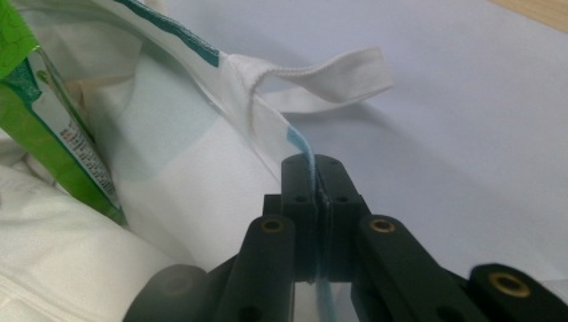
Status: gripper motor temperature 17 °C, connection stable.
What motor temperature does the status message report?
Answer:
17 °C
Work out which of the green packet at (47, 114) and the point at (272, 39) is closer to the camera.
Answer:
The green packet at (47, 114).
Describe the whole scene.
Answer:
A black gripper is pinching the edge of a white cloth item with blue-green trim and a small white strap. A green packet with printed text lies against the cloth on the left. The surface behind is pale, with a bit of light brown at the top right corner.
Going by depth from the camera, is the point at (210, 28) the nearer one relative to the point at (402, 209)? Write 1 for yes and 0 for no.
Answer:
0
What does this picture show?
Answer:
It shows a black robotic-style gripper holding the trimmed edge of a white cloth item, with a green packet beside it.
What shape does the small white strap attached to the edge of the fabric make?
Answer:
It forms a loop.
